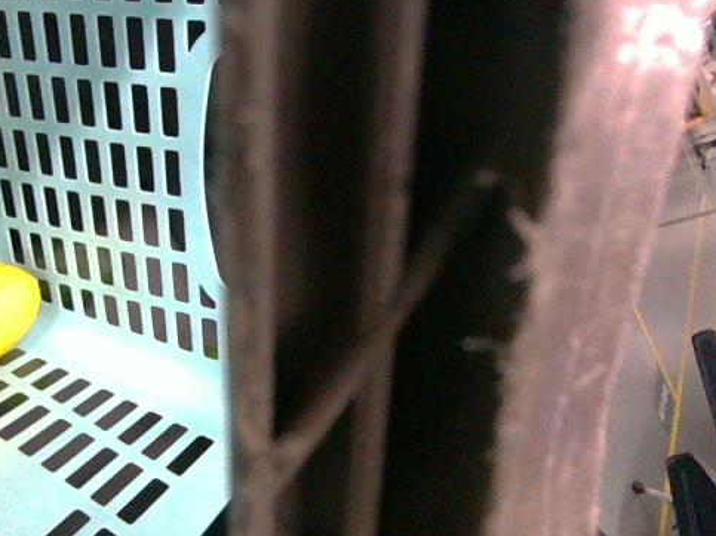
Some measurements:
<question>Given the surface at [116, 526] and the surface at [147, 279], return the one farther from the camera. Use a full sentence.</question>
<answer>From the camera's viewpoint, the farther of the surface at [116, 526] and the surface at [147, 279] is the surface at [147, 279].</answer>
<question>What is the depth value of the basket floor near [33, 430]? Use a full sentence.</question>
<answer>Looking through the camera, the basket floor near [33, 430] is about 268 millimetres away.</answer>
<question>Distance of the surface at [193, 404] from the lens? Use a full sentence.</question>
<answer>The estimated depth of the surface at [193, 404] from the camera is 289 millimetres.</answer>
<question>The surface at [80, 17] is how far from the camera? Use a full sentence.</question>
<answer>The surface at [80, 17] is at a depth of 243 millimetres.</answer>
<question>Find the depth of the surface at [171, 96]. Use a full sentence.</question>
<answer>The depth of the surface at [171, 96] is 245 millimetres.</answer>
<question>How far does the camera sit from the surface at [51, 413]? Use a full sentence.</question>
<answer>The distance between the lens and the surface at [51, 413] is 277 millimetres.</answer>
